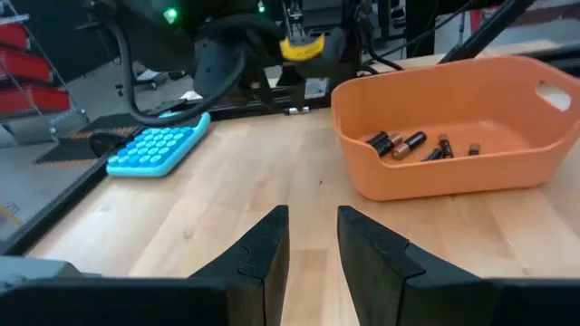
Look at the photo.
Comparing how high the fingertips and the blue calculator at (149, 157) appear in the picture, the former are lower.
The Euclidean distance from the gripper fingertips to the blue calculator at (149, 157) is 36 cm.
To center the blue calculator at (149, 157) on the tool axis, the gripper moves 21 cm to the left and 7 cm down.
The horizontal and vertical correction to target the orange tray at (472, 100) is 20 cm to the right and 1 cm up.
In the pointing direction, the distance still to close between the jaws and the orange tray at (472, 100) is 25 cm.
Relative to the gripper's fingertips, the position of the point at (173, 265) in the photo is lower.
